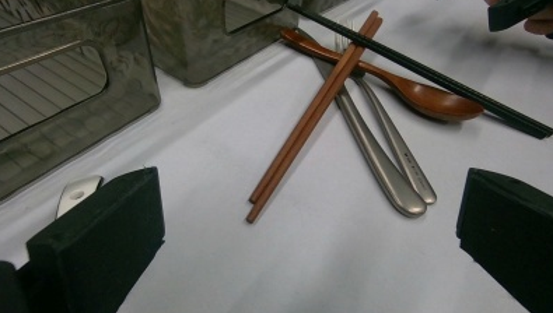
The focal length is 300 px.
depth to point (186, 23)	19.9 centimeters
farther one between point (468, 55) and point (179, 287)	Point (468, 55)
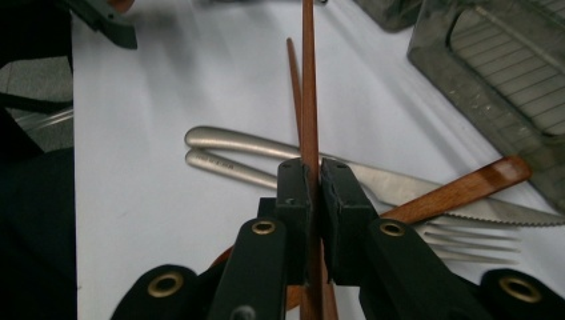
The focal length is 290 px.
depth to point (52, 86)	120.2 centimeters
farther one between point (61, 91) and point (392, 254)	Point (61, 91)
